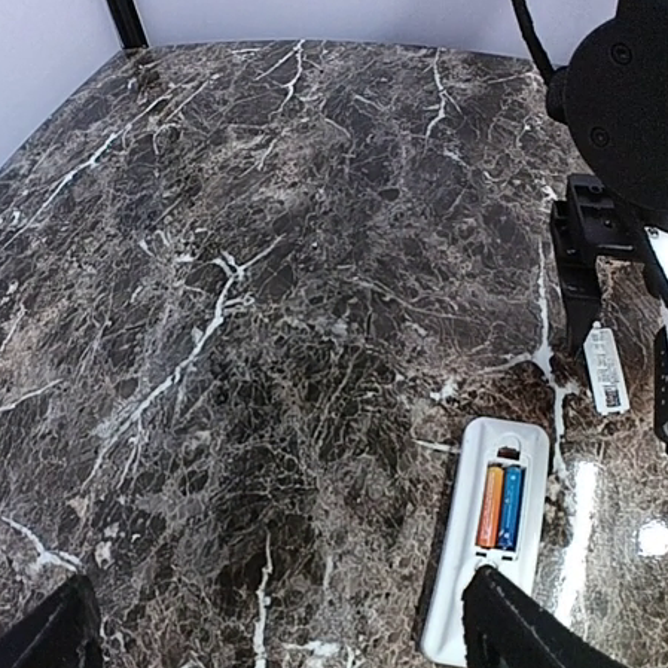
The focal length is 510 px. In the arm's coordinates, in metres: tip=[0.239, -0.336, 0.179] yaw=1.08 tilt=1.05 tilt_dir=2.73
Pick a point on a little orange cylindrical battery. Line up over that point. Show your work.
Little orange cylindrical battery: pixel (487, 534)
Going straight down, the gripper lands at: (331, 631)
Error right in the picture: about 0.080 m
Error up in the picture: about 0.038 m
Picture right, in the arm's axes = (cos(yaw), sin(yaw)) = (cos(1.08), sin(1.08)) = (0.471, 0.882)
Picture up, in the arm's axes = (-sin(yaw), cos(yaw)) = (-0.882, 0.471)
Move = error right * picture right + error up * picture up = 0.080 * (0.471, 0.882) + 0.038 * (-0.882, 0.471) = (0.004, 0.088) m
New position = tip + move = (0.239, -0.336) + (0.004, 0.088) = (0.243, -0.248) m
Distance to move = sqrt(0.004^2 + 0.088^2) = 0.088 m
Lined up to begin with (within 0.02 m)? 0.088 >= 0.02, so no
